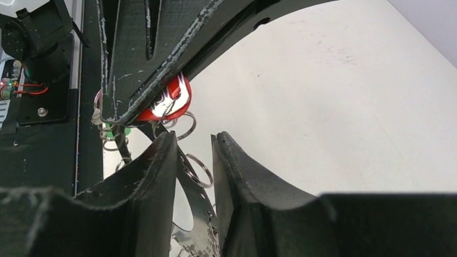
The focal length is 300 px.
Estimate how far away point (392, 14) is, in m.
0.72
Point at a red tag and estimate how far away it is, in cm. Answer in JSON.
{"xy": [169, 97], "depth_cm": 13.5}
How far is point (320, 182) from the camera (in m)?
0.42
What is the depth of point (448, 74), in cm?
59.9
